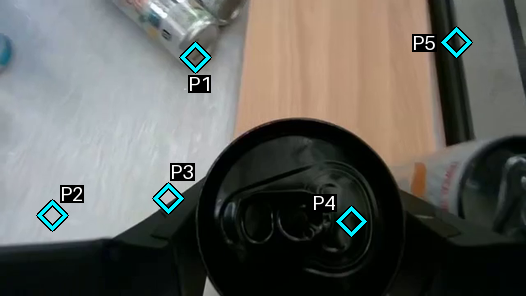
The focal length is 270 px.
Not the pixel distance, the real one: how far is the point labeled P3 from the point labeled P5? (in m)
0.385 metres
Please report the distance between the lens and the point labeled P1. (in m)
0.281 metres
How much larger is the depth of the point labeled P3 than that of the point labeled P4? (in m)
0.189 metres
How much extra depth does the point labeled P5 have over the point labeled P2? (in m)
0.079 metres
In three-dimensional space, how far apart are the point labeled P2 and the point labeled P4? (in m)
0.286 metres
